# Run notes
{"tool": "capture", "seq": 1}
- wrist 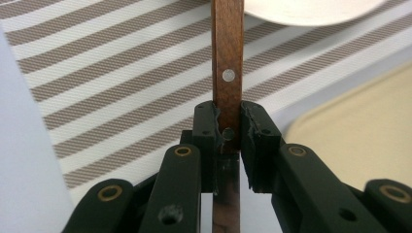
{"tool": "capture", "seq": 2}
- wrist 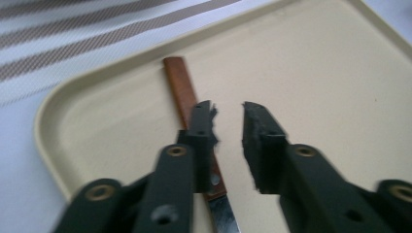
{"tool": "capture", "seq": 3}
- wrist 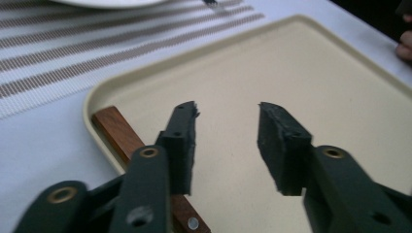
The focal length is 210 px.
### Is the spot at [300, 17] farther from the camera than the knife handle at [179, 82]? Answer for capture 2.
Yes.

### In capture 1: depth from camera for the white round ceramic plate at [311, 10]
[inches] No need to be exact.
Roughly 6 in.

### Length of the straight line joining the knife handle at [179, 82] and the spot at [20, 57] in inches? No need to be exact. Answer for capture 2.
Roughly 4 in.

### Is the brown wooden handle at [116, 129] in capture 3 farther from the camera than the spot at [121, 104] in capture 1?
No.

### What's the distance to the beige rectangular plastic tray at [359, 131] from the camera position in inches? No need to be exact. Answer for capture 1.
Roughly 7 in.

